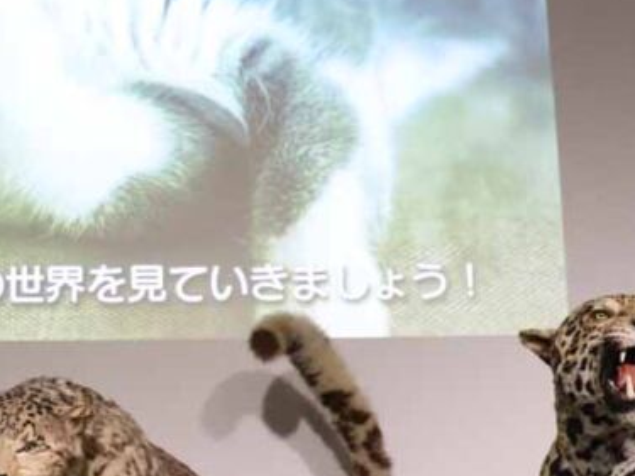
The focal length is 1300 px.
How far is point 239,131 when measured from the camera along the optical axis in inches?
131

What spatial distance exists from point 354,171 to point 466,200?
0.95 feet

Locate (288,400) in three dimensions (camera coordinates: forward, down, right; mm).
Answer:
(3208, 398, -73)

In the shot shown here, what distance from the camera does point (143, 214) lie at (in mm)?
3256

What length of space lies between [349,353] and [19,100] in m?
1.05

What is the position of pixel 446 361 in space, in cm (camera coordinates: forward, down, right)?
(329, 30, 31)

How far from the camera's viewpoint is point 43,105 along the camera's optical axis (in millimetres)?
3282

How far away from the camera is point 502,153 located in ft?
11.2

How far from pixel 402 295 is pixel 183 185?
610 millimetres

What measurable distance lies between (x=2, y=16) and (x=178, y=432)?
1.17 m

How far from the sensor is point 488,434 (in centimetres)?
326

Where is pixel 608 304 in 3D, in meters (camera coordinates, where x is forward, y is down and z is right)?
(2.57, 0.13, 0.54)

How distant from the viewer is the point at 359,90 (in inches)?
134

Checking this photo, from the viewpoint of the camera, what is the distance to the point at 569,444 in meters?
2.62

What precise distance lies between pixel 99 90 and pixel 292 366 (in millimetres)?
859

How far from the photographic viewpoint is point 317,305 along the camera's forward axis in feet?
10.7

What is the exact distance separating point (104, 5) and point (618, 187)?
1397mm

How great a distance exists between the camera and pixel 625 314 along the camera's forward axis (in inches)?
99.5
